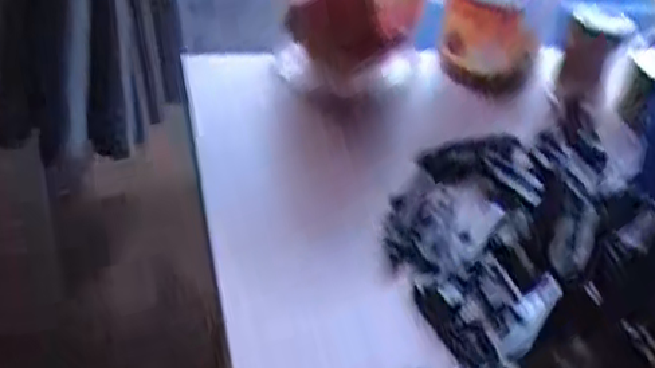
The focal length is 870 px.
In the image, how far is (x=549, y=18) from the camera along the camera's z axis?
2.304 feet

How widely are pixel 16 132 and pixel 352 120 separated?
0.36m

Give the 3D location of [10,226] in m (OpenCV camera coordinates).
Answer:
(-0.410, 0.055, 1.113)

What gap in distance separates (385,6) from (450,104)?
0.397ft

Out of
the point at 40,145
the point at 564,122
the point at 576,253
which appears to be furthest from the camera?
the point at 40,145

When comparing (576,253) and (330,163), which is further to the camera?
(330,163)

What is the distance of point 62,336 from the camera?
111.6 centimetres

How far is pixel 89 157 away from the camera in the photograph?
86.8 cm

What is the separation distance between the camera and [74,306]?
3.636 feet

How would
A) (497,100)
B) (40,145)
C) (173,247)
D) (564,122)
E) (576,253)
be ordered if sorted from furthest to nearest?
(173,247)
(40,145)
(497,100)
(564,122)
(576,253)

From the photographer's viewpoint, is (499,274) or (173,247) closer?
(499,274)

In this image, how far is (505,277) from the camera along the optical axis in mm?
530

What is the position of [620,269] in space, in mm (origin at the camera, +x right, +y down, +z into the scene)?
(161, 47, 488)

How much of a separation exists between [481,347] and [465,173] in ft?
0.56

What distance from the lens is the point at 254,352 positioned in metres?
0.49

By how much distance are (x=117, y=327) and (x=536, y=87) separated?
65.7 centimetres

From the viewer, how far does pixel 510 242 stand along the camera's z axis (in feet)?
1.78

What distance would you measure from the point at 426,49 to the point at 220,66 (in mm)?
167

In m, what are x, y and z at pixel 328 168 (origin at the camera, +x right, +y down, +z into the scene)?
(0.000, -0.014, 0.765)

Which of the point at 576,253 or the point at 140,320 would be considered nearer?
the point at 576,253

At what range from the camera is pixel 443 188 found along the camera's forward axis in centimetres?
57.1

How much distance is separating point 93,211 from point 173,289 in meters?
0.14

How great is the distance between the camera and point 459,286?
1.648 ft
